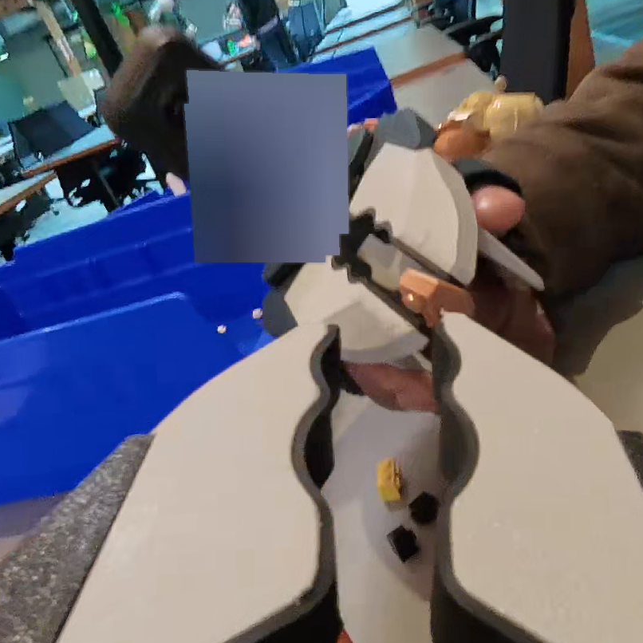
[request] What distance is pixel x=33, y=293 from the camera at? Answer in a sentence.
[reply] From the look of it, pixel x=33, y=293 is 55.8 centimetres from the camera.
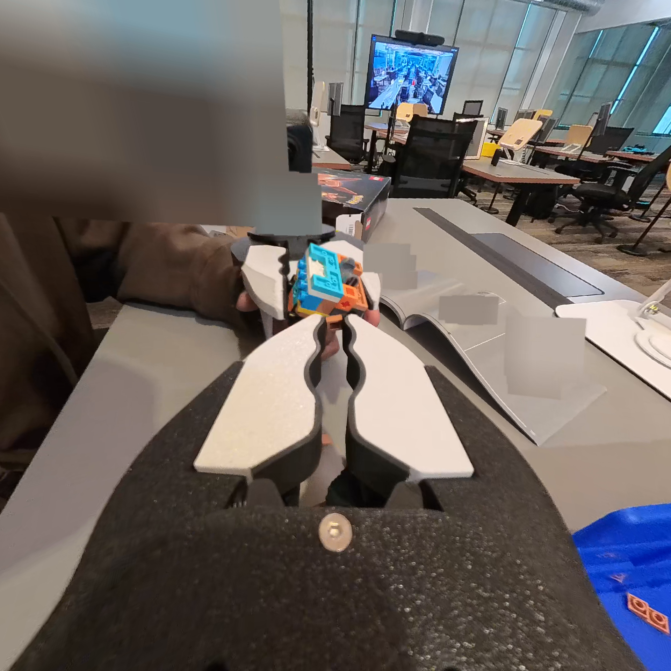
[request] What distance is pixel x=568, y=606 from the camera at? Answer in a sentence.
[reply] From the look of it, pixel x=568, y=606 is 4.6 centimetres from the camera.
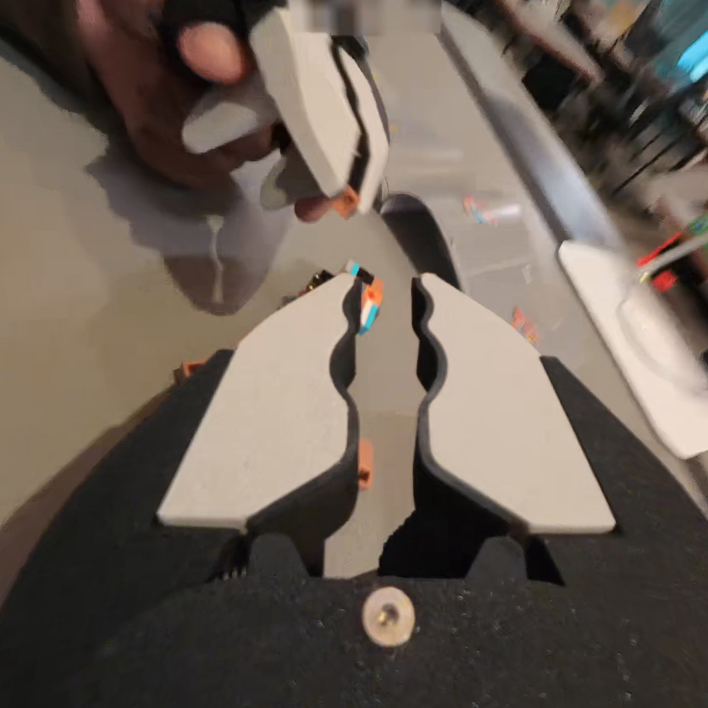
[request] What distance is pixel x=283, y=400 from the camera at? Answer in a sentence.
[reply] From the look of it, pixel x=283, y=400 is 8.5 centimetres from the camera.
